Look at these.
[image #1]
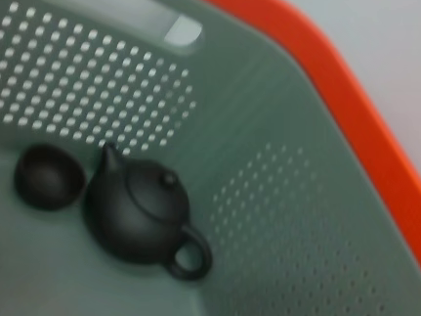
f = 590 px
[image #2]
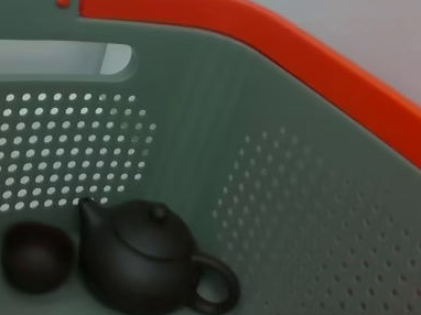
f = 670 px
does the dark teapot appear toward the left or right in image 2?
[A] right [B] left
B
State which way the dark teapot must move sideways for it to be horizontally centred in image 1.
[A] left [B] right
B
